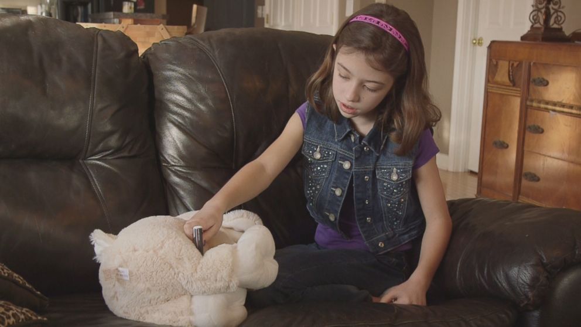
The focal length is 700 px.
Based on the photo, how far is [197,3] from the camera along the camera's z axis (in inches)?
344

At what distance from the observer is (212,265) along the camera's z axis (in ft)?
4.45

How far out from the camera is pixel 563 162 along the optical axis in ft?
11.6

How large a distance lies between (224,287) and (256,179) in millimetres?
428

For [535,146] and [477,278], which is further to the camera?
[535,146]

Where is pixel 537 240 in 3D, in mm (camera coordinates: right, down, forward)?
(559, 174, 1577)

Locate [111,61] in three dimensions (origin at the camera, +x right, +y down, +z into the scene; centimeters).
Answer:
(-48, -27, 187)

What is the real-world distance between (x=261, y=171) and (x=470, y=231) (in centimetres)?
55

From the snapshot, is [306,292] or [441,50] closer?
[306,292]

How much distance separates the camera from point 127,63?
6.23ft

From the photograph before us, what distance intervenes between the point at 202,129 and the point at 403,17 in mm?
623

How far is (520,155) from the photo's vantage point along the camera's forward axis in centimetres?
388

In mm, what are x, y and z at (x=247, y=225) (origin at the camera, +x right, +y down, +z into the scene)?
(-98, 143, 1598)

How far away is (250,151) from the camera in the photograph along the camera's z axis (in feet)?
6.50

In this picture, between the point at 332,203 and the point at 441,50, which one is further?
the point at 441,50

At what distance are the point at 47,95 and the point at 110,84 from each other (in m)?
0.17

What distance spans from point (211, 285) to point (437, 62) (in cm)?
461

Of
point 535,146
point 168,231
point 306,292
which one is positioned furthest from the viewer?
point 535,146

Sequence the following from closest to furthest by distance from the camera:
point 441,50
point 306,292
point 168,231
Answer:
point 168,231 → point 306,292 → point 441,50

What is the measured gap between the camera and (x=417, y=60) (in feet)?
5.65

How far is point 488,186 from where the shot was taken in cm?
423

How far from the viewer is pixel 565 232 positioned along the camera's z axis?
1.59 metres

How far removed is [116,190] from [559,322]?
1.11 metres
